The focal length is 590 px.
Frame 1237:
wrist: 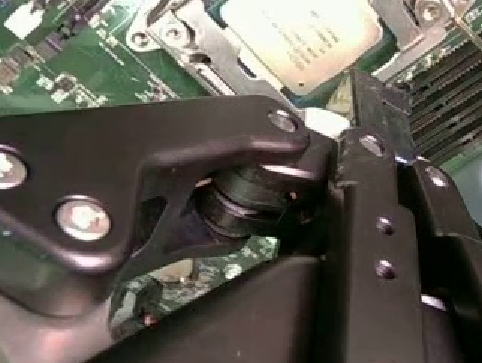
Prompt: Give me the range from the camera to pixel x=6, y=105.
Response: Around 8.7 inches

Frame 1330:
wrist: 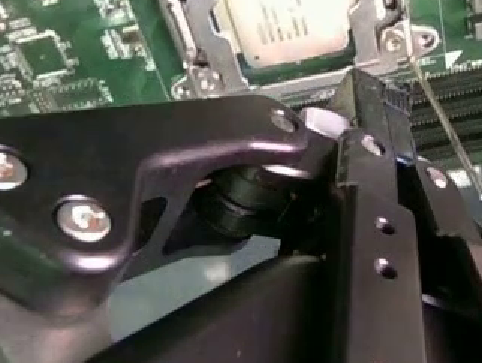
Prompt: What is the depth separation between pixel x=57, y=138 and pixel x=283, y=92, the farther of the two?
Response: Around 5.6 inches

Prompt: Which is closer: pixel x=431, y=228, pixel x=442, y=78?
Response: Pixel x=431, y=228

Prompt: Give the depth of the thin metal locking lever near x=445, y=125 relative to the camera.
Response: Around 8.7 inches

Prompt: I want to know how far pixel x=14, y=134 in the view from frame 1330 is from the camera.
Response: Around 3.2 inches

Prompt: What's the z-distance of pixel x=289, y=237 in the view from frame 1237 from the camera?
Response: Around 4.5 inches

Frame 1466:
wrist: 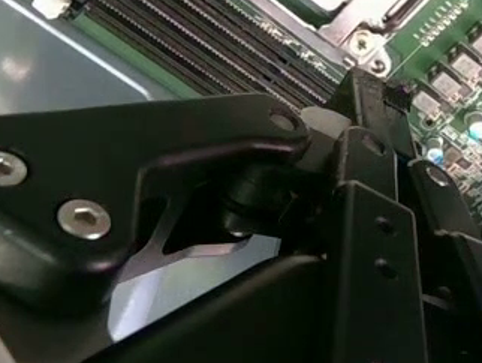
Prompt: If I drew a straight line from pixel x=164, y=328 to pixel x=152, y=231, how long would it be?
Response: Around 1.1 inches

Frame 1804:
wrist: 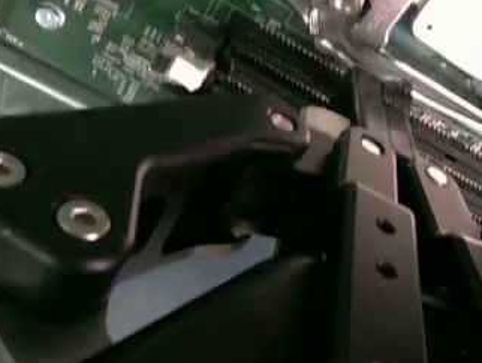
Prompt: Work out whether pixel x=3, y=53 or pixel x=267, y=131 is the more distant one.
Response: Pixel x=3, y=53

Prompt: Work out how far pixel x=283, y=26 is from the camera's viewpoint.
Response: Around 6.1 inches

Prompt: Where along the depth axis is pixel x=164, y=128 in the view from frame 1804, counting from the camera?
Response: Around 3.9 inches

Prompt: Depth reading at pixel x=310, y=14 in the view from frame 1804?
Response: Around 5.8 inches

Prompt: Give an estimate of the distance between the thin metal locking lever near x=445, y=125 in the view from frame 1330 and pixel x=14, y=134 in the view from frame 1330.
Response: Around 7.0 inches

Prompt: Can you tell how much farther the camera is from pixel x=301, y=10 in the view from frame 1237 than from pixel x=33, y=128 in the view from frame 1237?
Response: Around 4.0 inches

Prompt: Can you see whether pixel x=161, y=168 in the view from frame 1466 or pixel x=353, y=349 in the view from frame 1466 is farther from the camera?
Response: Pixel x=161, y=168 in the view from frame 1466

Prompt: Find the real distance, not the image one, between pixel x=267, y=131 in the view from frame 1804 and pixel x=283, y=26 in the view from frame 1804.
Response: Around 2.3 inches

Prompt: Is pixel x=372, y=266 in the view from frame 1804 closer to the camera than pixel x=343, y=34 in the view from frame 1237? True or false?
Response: True

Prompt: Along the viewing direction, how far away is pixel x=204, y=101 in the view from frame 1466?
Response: Around 4.2 inches

